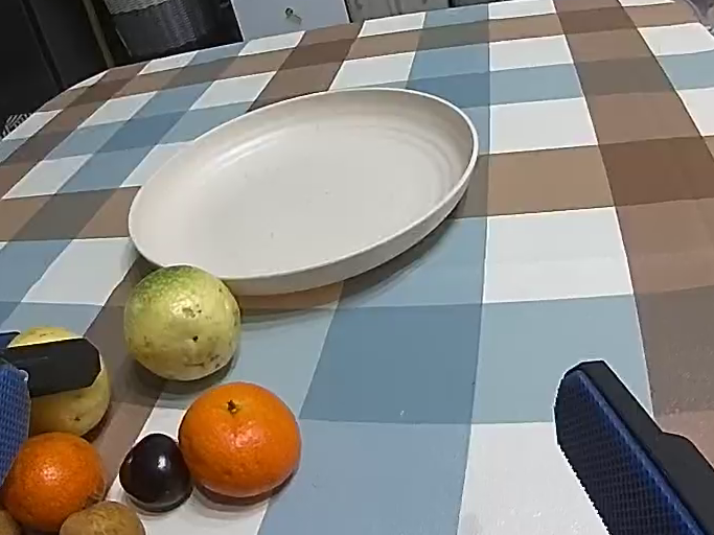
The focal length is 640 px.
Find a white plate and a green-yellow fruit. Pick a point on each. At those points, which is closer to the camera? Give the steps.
White plate: at (311, 189), depth: about 37.8 cm
Green-yellow fruit: at (183, 312), depth: about 24.4 cm
Depths: 24.4 < 37.8
Answer: green-yellow fruit
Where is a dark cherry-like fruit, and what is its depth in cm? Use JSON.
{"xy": [154, 472], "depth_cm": 20.5}
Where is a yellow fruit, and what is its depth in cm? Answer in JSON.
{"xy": [107, 534], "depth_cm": 17.8}
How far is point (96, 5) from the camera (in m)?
2.187
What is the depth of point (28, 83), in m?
2.311
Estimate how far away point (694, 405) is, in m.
0.182
